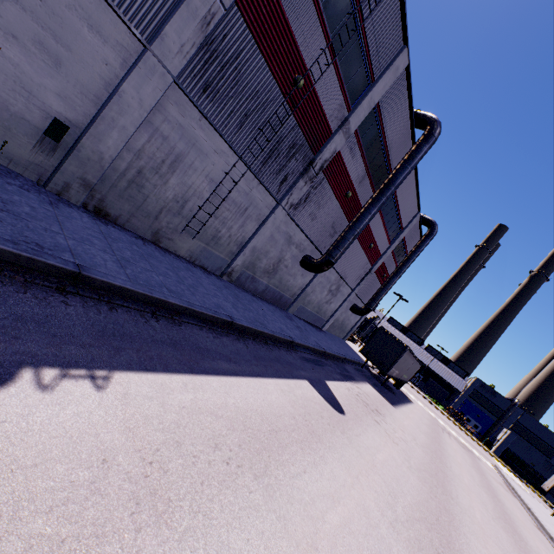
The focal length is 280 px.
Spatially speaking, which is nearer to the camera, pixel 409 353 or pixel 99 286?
pixel 99 286

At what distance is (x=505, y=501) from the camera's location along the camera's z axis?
18.0m

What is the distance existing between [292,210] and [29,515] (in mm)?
14606

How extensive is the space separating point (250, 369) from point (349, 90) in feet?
44.6

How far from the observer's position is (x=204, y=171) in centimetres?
1091

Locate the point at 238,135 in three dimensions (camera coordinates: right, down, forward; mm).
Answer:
(-1525, -5604, 10969)

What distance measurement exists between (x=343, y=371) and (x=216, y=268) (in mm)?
10221

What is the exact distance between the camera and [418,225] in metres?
29.3

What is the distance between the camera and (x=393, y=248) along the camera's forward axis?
91.5 feet

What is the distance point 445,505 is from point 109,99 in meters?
16.6

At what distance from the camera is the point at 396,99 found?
1582cm

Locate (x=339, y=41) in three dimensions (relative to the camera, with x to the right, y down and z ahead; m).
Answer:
(2.64, -9.91, 11.64)

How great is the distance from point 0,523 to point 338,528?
15.6 feet

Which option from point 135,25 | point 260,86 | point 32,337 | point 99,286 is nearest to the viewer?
point 32,337

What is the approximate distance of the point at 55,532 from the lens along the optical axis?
2.28m

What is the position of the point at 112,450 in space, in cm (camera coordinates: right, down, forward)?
(-189, 200, 319)

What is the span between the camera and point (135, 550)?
2.54 metres

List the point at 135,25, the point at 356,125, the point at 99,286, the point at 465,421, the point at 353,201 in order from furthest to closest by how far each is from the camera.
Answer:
the point at 465,421 > the point at 353,201 > the point at 356,125 > the point at 135,25 > the point at 99,286

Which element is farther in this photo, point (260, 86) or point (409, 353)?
point (409, 353)

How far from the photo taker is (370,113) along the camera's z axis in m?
15.3

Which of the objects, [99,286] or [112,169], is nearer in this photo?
[99,286]

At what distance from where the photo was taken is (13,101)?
6785mm

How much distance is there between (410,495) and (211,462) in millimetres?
7320
